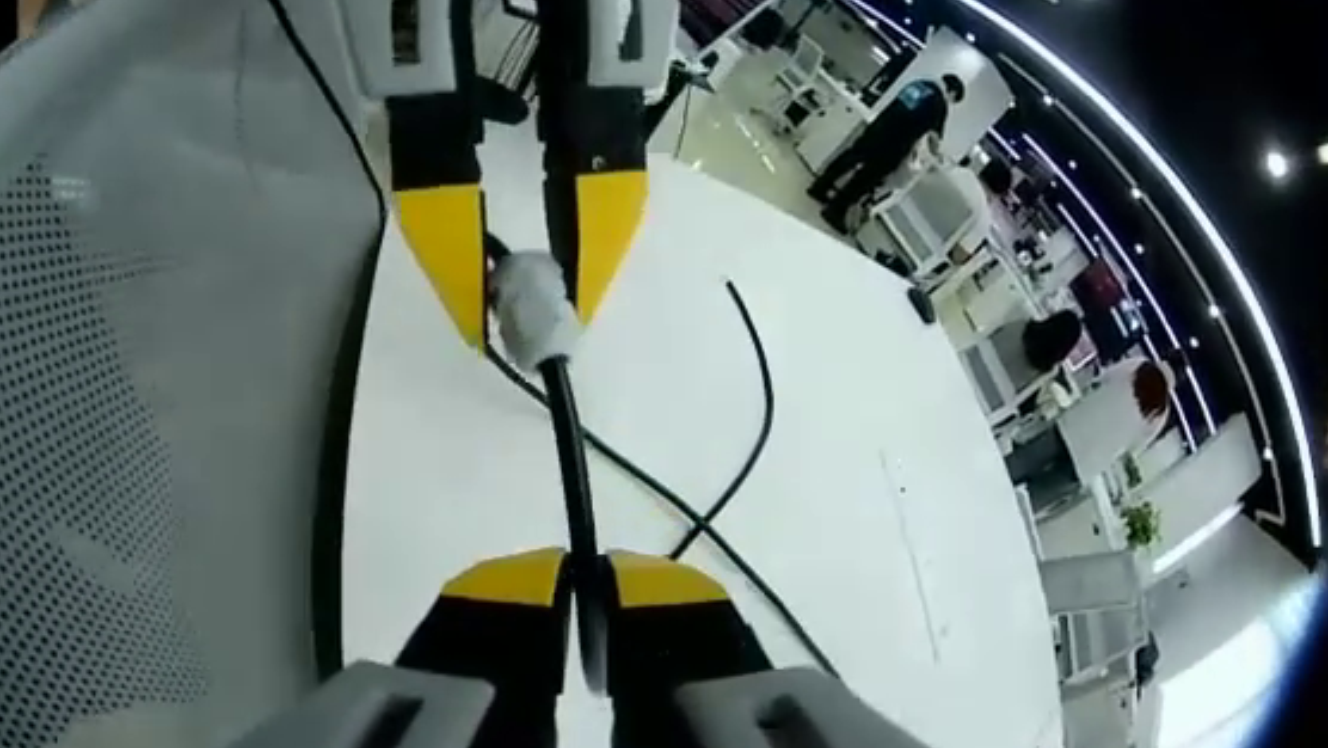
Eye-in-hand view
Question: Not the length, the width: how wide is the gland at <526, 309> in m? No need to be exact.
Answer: 0.02

